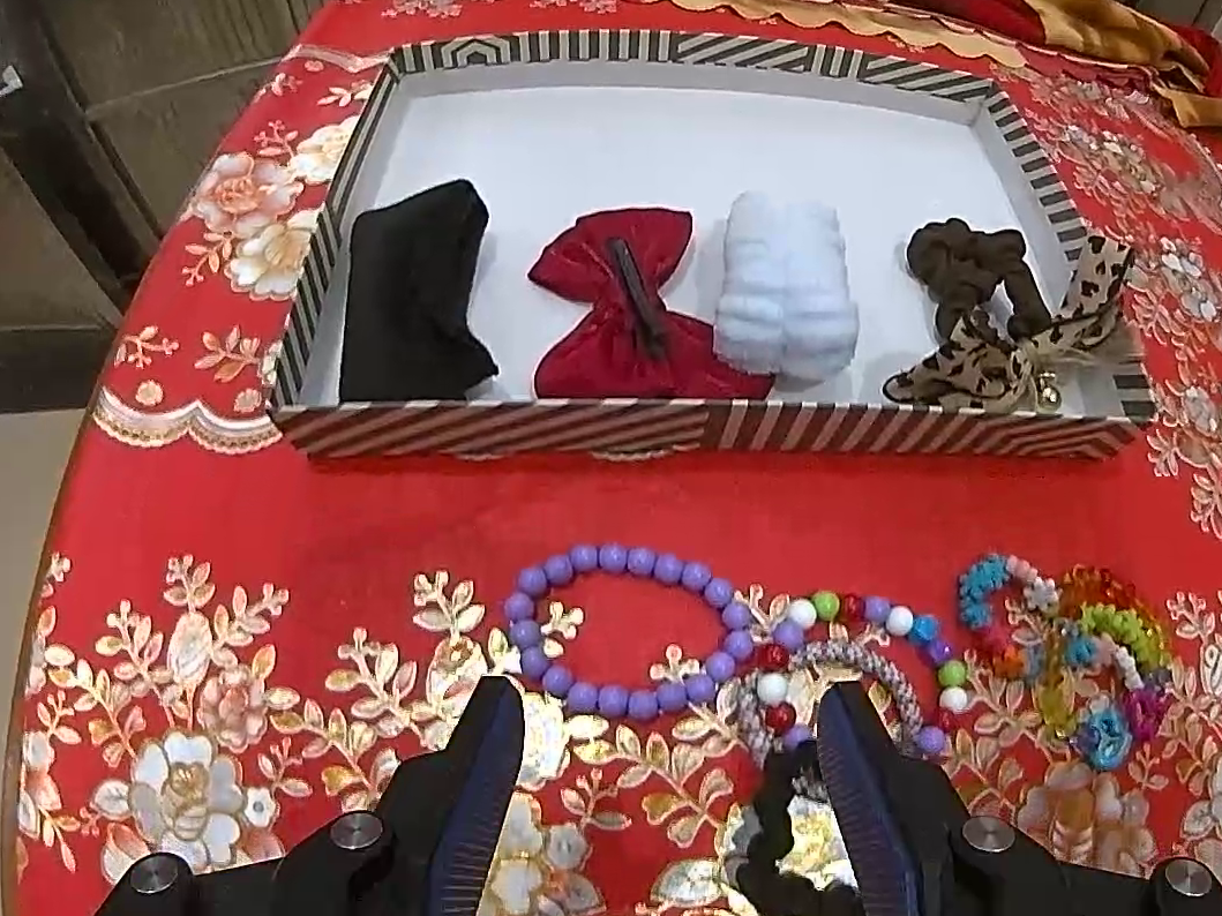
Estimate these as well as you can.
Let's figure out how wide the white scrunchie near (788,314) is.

44 millimeters.

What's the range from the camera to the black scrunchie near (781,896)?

193 millimeters.

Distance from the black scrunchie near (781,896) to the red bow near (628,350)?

187 millimeters.

